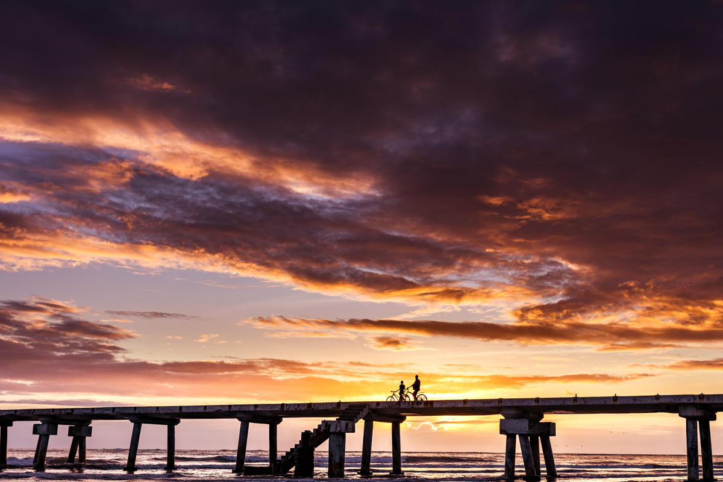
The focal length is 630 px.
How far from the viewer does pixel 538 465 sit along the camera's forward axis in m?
44.4

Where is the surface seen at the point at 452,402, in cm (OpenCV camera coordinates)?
(564, 999, 3906)

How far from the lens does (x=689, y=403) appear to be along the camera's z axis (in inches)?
1319

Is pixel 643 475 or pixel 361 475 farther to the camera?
pixel 643 475

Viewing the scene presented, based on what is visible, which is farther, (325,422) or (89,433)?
(89,433)

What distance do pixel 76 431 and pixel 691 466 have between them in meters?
50.9

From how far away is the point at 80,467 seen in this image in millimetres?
61125

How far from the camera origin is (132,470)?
50.7 metres

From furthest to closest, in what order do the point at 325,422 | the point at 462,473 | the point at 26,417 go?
the point at 462,473 > the point at 26,417 > the point at 325,422

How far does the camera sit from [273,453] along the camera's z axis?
52531mm

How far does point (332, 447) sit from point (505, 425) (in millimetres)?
10701

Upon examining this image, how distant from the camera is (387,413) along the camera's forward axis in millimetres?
43219

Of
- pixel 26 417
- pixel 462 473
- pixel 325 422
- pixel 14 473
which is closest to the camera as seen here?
pixel 325 422

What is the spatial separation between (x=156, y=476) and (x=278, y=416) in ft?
32.2

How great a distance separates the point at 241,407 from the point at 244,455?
5066 millimetres

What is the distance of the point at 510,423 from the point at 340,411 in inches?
443

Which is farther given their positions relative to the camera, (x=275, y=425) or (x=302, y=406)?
(x=275, y=425)

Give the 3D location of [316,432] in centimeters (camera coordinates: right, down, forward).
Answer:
(-292, 1242, 4106)

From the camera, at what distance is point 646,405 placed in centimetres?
3512

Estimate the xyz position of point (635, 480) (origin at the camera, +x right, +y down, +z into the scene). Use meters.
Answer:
(20.82, 18.17, 47.97)

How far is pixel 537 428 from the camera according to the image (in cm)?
3853

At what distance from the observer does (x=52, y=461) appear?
7331 centimetres

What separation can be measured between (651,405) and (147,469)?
4491 cm
